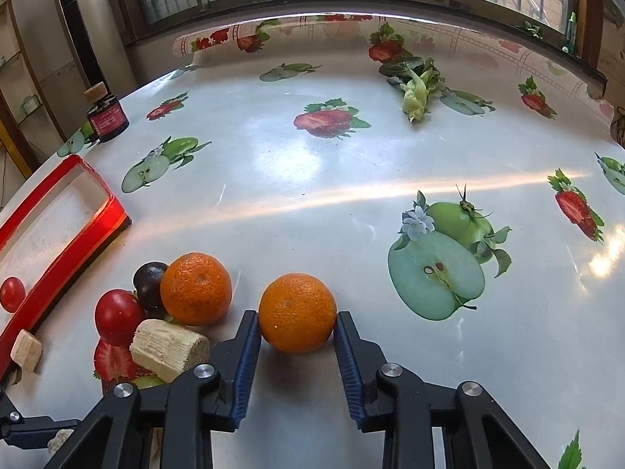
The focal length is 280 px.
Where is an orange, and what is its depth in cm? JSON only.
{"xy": [296, 308], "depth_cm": 10.8}
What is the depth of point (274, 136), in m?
0.240
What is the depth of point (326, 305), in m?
0.112
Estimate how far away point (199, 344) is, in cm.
11.1
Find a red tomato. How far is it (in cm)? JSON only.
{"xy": [118, 312], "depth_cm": 11.9}
